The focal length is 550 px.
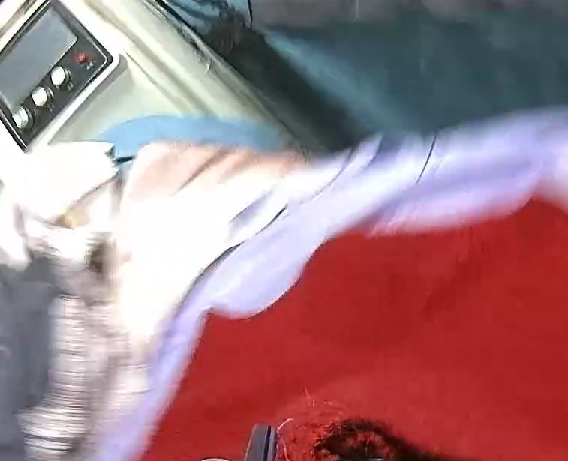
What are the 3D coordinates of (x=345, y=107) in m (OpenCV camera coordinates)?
(0.138, -0.283, 1.253)

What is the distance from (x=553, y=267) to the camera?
324 mm

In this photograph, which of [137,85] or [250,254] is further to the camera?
[137,85]

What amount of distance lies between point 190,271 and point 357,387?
0.261 metres

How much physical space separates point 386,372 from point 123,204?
1.317 ft

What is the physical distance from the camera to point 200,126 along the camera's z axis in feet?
2.316

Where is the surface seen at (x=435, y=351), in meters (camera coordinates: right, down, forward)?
(0.095, 0.074, 0.333)

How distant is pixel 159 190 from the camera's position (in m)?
0.631

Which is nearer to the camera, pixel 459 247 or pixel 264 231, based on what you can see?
pixel 459 247

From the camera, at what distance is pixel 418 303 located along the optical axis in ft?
1.187

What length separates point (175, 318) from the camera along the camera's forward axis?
53.2 centimetres

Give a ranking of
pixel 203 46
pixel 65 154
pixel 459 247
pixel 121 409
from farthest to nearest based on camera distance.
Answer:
pixel 203 46
pixel 65 154
pixel 121 409
pixel 459 247

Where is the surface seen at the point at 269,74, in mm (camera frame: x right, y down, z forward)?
(-34, -371, 1293)

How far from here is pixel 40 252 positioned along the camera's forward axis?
1.985 feet

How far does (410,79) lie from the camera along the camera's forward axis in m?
1.036

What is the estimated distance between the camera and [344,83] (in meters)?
1.185

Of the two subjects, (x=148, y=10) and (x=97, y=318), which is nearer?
(x=97, y=318)

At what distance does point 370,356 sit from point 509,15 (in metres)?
0.599

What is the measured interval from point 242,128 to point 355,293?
39.7 centimetres

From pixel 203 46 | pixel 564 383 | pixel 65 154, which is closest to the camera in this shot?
pixel 564 383

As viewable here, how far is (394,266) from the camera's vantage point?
1.225 feet

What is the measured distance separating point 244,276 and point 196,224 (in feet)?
0.403

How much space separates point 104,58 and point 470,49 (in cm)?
57.8
